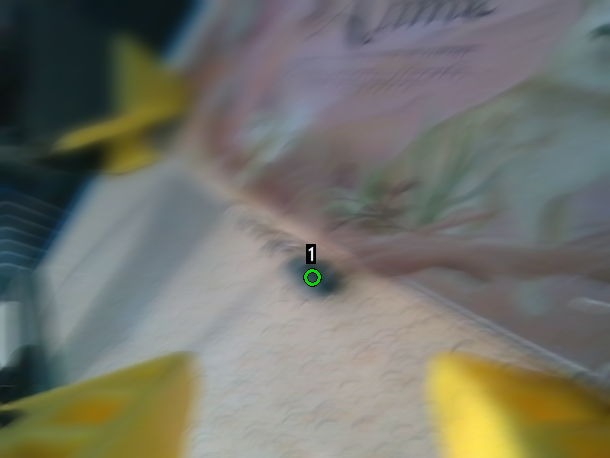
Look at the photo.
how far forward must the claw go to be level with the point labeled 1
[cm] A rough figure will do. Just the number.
9
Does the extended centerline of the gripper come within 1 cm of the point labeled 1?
no
